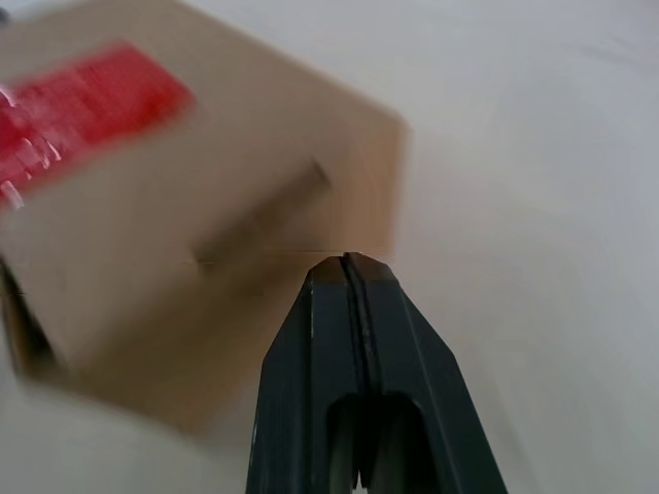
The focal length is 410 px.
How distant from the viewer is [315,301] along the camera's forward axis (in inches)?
2.73

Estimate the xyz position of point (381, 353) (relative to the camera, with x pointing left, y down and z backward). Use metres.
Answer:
(-0.009, 0.016, -0.061)

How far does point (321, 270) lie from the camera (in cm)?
8.0

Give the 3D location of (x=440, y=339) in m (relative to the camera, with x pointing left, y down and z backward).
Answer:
(-0.019, 0.015, -0.066)

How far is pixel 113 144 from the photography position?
10.2 cm

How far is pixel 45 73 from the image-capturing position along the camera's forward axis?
118mm

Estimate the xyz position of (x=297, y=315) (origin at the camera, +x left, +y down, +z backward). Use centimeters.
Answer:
(0.4, 1.2, -7.1)

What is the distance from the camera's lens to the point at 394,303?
69mm

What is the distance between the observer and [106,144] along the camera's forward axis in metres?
0.102

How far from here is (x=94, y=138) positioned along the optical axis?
10.2cm

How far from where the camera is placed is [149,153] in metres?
0.101

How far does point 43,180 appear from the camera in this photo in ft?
0.304
